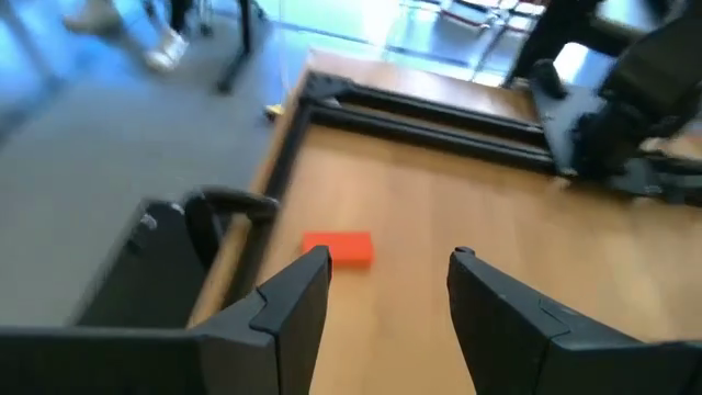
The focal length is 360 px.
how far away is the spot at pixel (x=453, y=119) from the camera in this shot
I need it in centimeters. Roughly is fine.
It's 46 cm away.

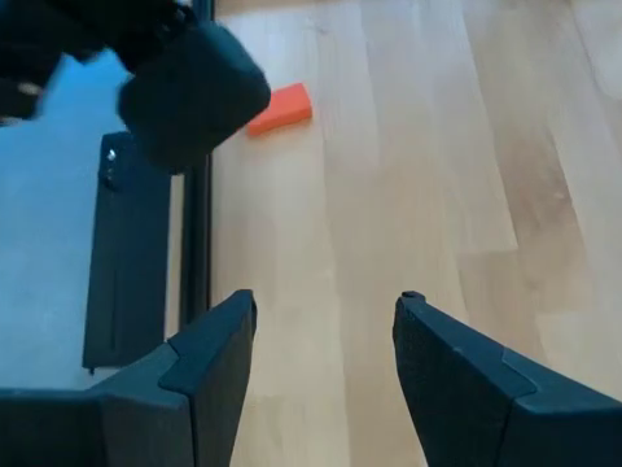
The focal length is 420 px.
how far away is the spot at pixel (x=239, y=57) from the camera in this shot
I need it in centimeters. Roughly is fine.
It's 18 cm away.

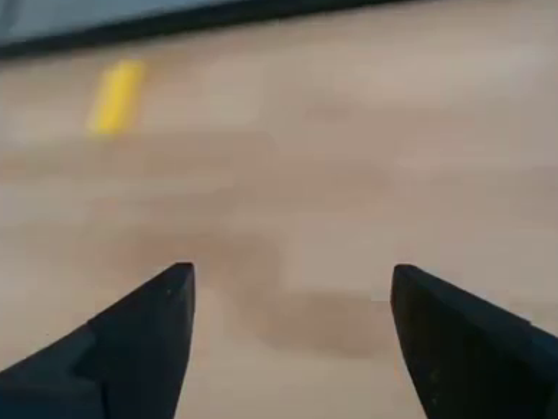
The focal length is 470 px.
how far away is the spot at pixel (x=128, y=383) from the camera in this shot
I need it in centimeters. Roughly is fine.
It's 6 cm away.

